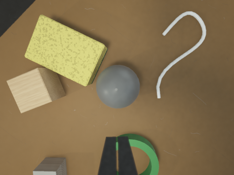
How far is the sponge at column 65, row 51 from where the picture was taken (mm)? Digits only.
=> 234
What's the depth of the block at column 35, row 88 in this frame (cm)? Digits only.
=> 22.8
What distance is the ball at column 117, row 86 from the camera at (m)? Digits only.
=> 0.204
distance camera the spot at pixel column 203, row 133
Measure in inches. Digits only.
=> 10.8
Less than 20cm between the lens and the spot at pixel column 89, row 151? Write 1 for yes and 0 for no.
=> 0
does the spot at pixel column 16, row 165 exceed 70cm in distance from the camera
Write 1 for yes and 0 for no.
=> 0
